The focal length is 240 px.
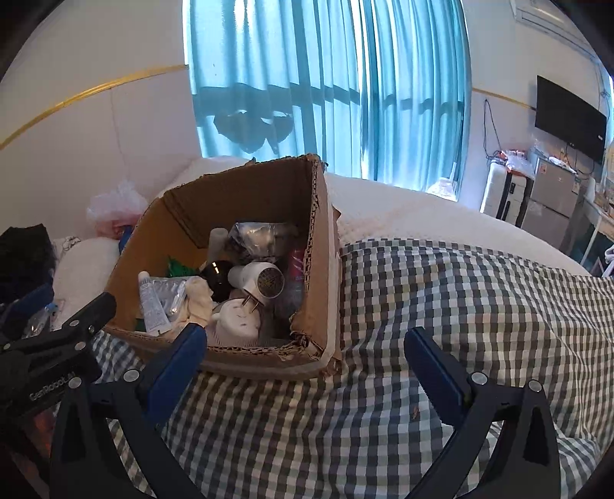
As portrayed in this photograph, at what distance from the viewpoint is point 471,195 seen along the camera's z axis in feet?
4.76

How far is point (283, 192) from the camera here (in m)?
0.31

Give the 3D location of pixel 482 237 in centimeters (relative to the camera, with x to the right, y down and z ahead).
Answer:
(30.3, -3.2, 32.6)

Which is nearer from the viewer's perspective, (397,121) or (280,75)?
(280,75)

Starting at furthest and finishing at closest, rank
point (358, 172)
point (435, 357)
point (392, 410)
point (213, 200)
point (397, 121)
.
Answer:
point (358, 172) → point (397, 121) → point (213, 200) → point (392, 410) → point (435, 357)

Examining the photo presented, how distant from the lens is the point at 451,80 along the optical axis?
112.9 centimetres

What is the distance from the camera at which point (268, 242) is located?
0.27m

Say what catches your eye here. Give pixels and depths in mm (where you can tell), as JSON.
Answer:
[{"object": "tube", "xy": [152, 307], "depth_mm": 232}, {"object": "TV", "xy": [568, 119]}, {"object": "white power plug", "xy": [240, 320], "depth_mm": 224}, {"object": "box", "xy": [319, 245], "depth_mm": 184}, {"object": "checked cloth", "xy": [461, 307], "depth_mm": 204}]

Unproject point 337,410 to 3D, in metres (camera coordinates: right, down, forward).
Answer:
(0.031, 0.158, 0.203)

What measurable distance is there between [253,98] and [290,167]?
110.6cm

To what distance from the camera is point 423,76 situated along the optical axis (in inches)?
48.94

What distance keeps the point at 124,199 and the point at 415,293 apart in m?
0.74

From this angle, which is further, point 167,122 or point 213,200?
point 167,122

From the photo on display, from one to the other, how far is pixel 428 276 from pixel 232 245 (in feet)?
0.81

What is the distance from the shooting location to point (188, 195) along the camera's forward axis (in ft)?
1.06

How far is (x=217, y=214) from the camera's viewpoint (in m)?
0.34

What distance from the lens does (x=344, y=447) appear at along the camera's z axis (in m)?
0.16

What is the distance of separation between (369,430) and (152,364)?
0.612 feet
